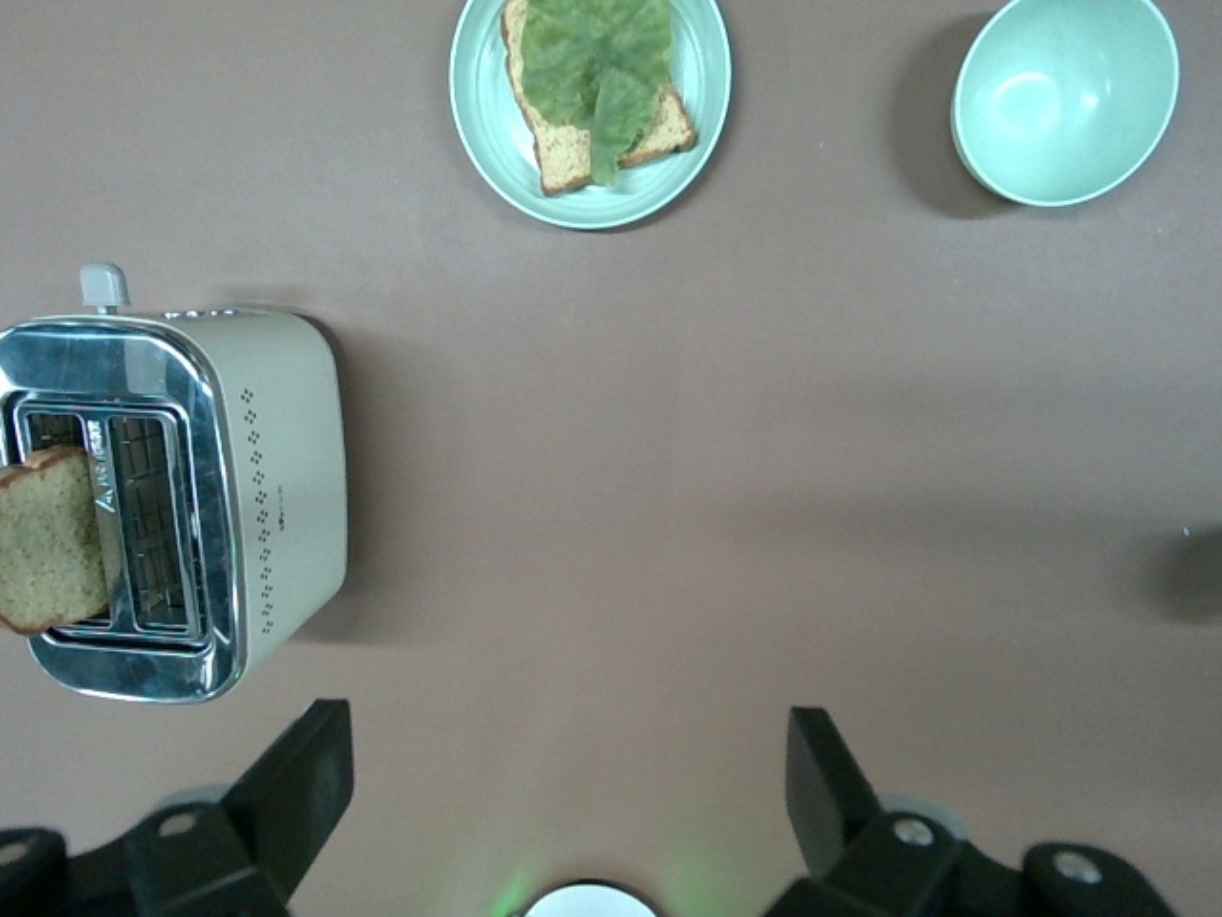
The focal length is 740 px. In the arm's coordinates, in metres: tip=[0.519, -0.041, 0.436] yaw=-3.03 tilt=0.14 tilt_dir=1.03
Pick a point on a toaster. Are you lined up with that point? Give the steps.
Toaster: at (201, 411)
Where the gripper would land: (649, 436)
Error right in the image ~ -0.258 m
Error up in the image ~ 0.045 m
Image right, in the arm's axes = (cos(yaw), sin(yaw)) = (cos(-3.03), sin(-3.03)) = (-0.994, -0.111)
Image up, in the arm's axes = (-sin(yaw), cos(yaw)) = (0.111, -0.994)
Move = error right * image right + error up * image up = -0.258 * (-0.994, -0.111) + 0.045 * (0.111, -0.994) = (0.261, -0.016) m
Goal = tip + move = (0.519, -0.041) + (0.261, -0.016) = (0.780, -0.057) m
Distance to move = sqrt(0.261**2 + (-0.016)**2) = 0.261 m
Lined up (within 0.02 m)? 0.261 >= 0.02, so no
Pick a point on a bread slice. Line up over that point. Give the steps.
Bread slice: at (52, 581)
Where the gripper would land: (649, 436)
Error right in the image ~ -0.360 m
Error up in the image ~ -0.056 m
Image right, in the arm's axes = (cos(yaw), sin(yaw)) = (cos(-3.03), sin(-3.03)) = (-0.994, -0.111)
Image up, in the arm's axes = (-sin(yaw), cos(yaw)) = (0.111, -0.994)
Move = error right * image right + error up * image up = -0.360 * (-0.994, -0.111) + (-0.056) * (0.111, -0.994) = (0.352, 0.096) m
Goal = tip + move = (0.519, -0.041) + (0.352, 0.096) = (0.871, 0.055) m
Distance to move = sqrt(0.352**2 + 0.096**2) = 0.365 m
Already lined up (within 0.02 m)? 0.365 >= 0.02, so no
